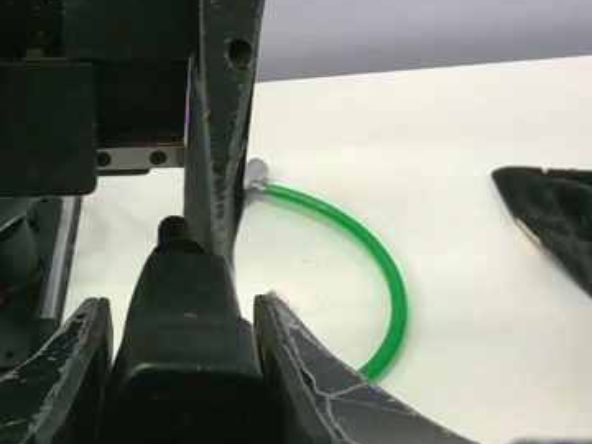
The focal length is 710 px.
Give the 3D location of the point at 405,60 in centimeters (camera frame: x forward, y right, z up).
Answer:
(85.3, 12.2, 18.8)

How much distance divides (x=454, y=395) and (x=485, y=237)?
16.3cm

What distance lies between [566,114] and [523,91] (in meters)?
0.053

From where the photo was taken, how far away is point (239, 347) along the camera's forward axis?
4.17 inches

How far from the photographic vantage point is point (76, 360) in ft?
0.334

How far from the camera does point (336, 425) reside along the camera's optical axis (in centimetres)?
8.3

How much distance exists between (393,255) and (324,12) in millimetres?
326

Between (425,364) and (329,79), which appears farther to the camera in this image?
(329,79)

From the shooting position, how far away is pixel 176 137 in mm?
246

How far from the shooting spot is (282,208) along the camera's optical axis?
651mm

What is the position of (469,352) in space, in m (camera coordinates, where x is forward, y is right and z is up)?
(0.536, 0.123, -0.095)

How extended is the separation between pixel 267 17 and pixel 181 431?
2.448 ft

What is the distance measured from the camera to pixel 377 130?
2.407 ft

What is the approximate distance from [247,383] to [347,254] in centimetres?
51.0

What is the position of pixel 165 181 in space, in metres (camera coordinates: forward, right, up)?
(0.680, -0.128, 0.039)

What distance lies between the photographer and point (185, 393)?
3.81 inches

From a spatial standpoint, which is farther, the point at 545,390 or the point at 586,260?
the point at 586,260

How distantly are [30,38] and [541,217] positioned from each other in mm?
501

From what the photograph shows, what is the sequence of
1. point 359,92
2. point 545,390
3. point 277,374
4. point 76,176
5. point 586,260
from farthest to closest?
point 359,92 → point 586,260 → point 545,390 → point 76,176 → point 277,374

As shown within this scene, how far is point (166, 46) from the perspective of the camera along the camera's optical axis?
0.218 m

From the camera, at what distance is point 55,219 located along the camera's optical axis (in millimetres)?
619

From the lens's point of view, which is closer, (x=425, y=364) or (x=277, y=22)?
(x=425, y=364)

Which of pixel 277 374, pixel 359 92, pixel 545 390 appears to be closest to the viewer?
pixel 277 374
